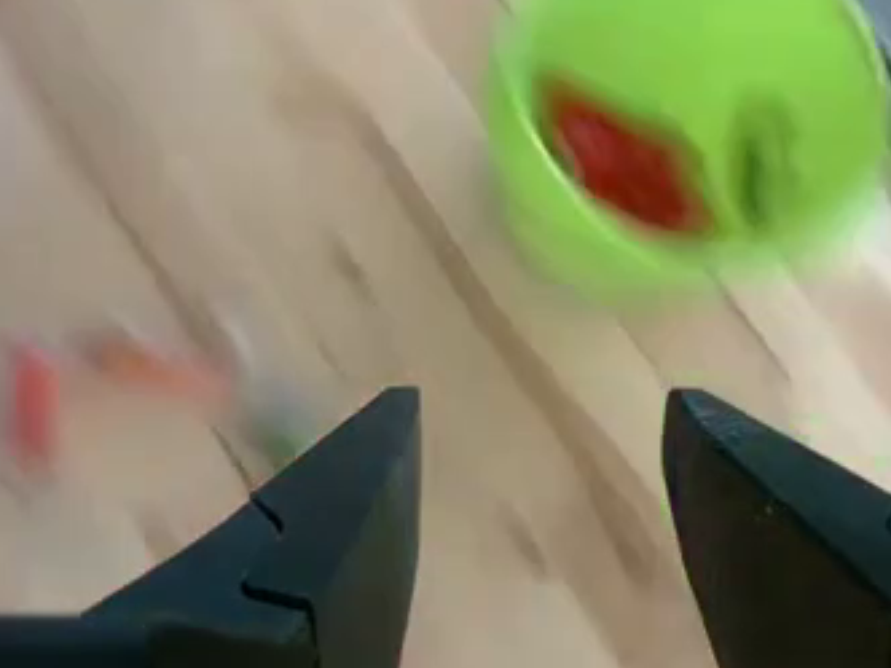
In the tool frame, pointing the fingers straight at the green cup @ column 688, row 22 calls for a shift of 78 mm to the right and 31 mm up.
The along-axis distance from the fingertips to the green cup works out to 300 mm.
